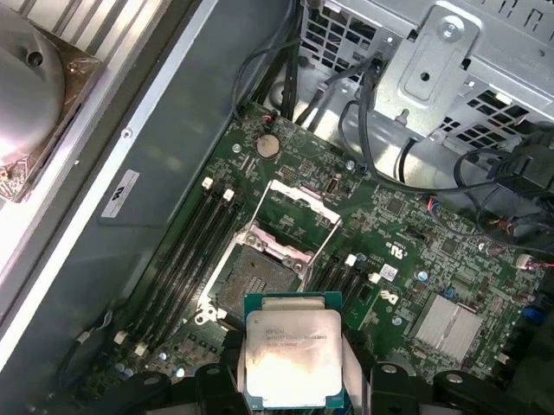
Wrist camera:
[INFO] camera depth of the spot at [208, 305] (millimeters): 295
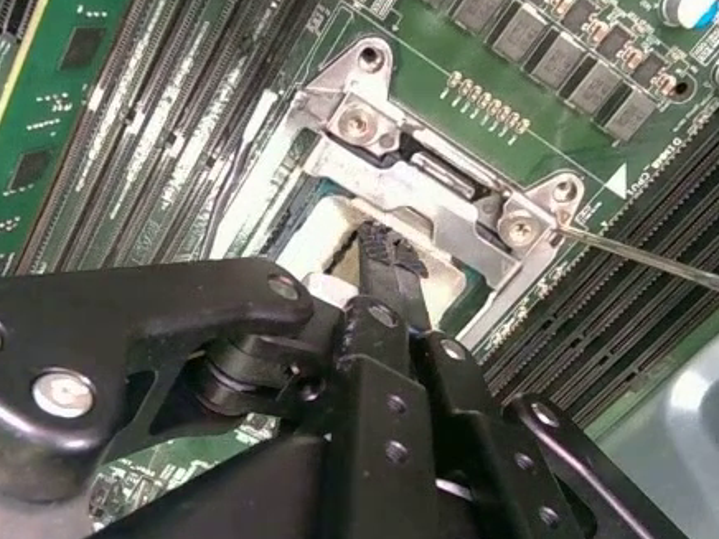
[INFO] camera depth of the spot at [589, 159] (millimeters): 157
